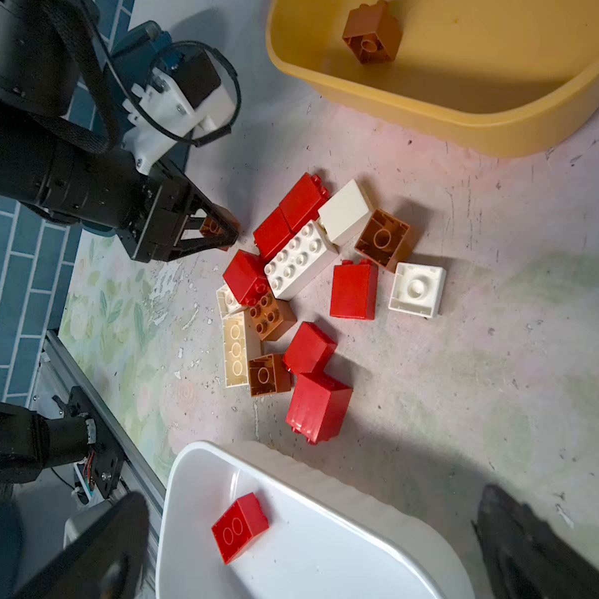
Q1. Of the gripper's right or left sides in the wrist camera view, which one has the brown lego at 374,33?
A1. right

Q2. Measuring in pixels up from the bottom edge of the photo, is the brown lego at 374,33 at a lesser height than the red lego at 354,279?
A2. no

